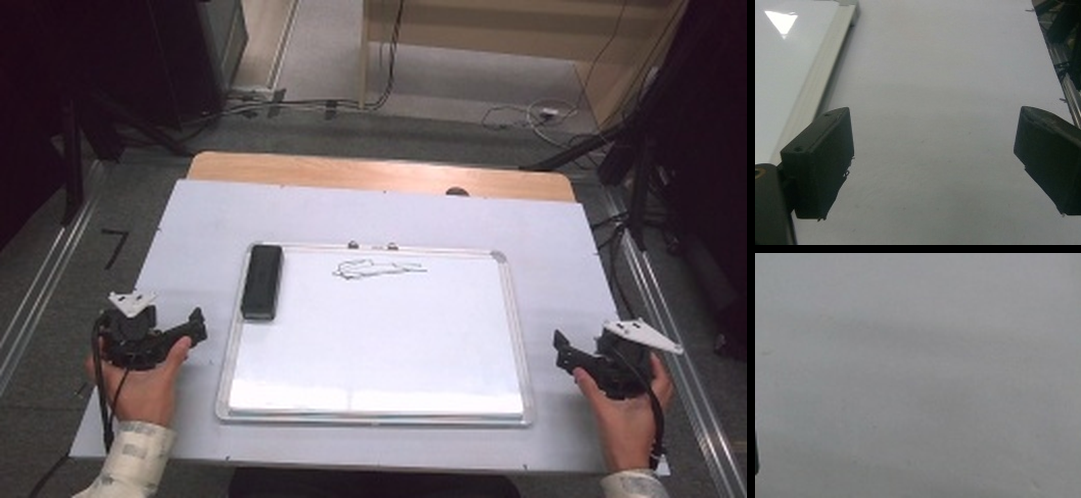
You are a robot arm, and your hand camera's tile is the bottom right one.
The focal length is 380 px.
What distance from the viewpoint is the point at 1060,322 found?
6.70 inches

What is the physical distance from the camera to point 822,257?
0.178 meters

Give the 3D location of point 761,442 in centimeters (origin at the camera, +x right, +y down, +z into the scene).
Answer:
(-5.3, 2.3, 12.4)

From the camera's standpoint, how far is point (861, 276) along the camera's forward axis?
17.3 centimetres

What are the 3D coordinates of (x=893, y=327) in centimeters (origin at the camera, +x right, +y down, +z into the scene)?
(-1.1, -1.9, 15.8)

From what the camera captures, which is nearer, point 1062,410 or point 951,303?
point 1062,410

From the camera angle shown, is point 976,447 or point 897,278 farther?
point 897,278

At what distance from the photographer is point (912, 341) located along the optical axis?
15.5cm

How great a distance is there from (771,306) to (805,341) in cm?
2.4

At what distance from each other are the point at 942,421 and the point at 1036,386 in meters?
0.040

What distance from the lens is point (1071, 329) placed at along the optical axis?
16.9cm

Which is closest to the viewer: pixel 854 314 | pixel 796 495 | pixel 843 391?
pixel 796 495

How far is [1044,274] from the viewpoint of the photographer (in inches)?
7.35

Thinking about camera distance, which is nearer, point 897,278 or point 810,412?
point 810,412

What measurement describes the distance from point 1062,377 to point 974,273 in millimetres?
63

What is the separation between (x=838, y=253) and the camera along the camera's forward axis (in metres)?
0.180

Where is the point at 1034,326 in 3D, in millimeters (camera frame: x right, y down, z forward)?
(48, -21, 167)

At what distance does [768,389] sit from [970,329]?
0.084 metres

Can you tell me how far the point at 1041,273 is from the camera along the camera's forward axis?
0.613 ft

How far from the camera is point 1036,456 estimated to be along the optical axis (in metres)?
0.133

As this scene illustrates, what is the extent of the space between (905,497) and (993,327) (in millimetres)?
82

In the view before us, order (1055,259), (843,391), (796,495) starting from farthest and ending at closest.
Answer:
(1055,259) → (843,391) → (796,495)

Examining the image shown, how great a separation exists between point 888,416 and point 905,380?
0.017 meters
